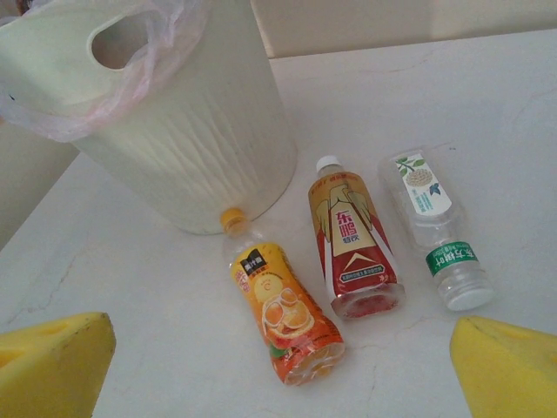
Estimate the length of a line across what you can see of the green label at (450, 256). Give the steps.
Physical span ≈ 3.8 cm
Opposite edges: (427, 264), (471, 249)
Span in the image = sqrt((471 - 427)^2 + (264 - 249)^2) = 46 px
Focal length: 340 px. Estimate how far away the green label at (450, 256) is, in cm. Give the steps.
Distance = focal length * physical span / span in the image = 340 * 3.8 / 46 = 28.1 cm
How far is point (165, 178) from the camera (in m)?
0.350
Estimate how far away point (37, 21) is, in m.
0.216
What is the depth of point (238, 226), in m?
0.401
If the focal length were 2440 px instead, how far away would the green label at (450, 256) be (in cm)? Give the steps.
Distance = focal length * physical span / span in the image = 2440 * 3.8 / 46 = 201.6 cm
